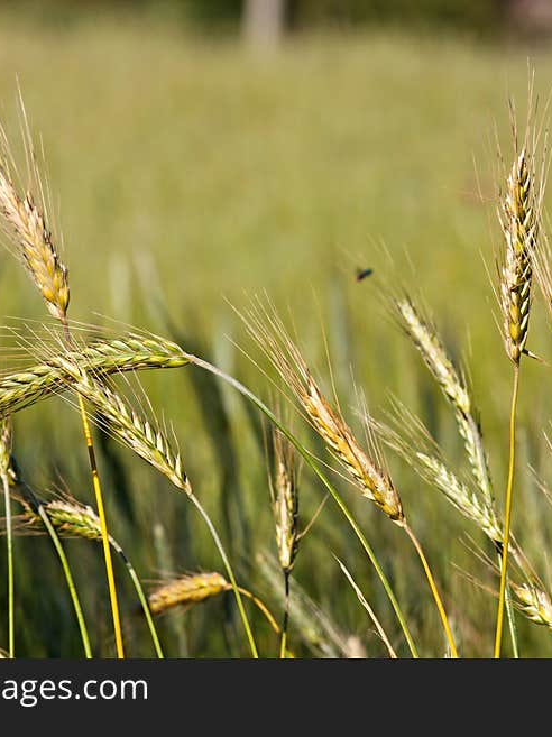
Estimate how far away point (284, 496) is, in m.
1.893
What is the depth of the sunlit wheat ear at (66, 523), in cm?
189.9
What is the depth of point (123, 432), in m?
1.845
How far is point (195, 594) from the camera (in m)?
1.924
